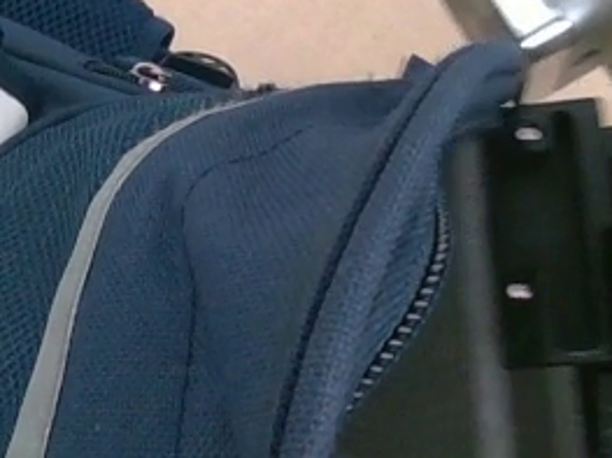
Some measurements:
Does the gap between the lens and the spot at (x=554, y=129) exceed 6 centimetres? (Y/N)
Y
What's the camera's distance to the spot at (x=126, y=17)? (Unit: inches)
12.9 inches
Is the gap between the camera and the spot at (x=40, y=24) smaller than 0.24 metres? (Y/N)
N
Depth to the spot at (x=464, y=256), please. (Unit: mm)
141 millimetres
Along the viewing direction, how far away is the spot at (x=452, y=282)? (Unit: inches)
5.5 inches
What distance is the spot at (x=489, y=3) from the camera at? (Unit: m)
0.172 metres
